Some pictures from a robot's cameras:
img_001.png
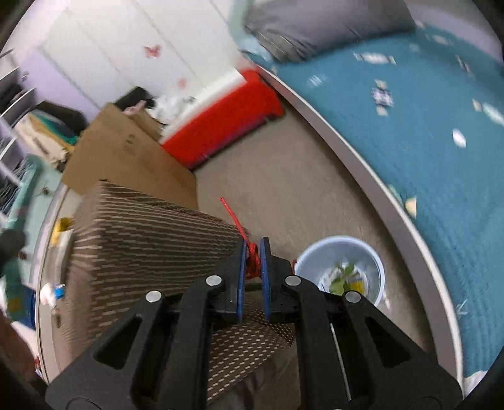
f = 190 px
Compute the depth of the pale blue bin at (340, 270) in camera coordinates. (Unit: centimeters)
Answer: 60.5 cm
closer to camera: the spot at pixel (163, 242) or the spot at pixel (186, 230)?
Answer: the spot at pixel (163, 242)
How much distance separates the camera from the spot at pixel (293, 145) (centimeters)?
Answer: 106.5 cm
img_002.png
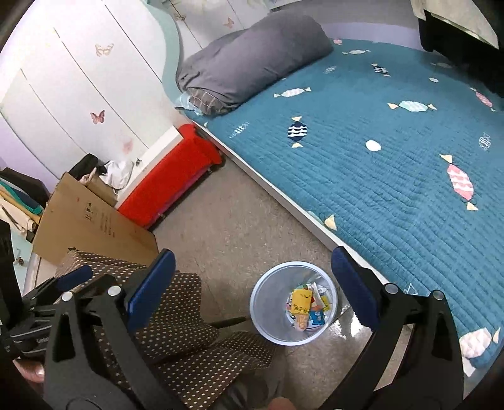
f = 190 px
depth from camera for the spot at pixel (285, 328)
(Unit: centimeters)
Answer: 57.3 cm
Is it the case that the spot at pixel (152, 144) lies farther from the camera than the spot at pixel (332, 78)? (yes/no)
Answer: yes
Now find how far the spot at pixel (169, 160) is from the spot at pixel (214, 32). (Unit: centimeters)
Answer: 106.0 cm
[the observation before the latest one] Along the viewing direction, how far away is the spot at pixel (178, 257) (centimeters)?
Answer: 25.1 cm
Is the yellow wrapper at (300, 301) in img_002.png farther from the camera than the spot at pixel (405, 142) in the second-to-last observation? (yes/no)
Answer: yes
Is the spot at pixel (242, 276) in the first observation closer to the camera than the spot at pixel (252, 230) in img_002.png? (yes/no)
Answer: yes
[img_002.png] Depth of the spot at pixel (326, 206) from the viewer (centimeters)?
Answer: 39.6 cm
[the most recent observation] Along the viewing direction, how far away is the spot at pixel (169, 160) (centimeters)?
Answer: 114.3 cm
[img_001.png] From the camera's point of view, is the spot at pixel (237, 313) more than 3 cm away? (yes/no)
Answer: yes
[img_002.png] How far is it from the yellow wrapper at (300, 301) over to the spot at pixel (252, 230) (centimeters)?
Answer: 45.3 cm
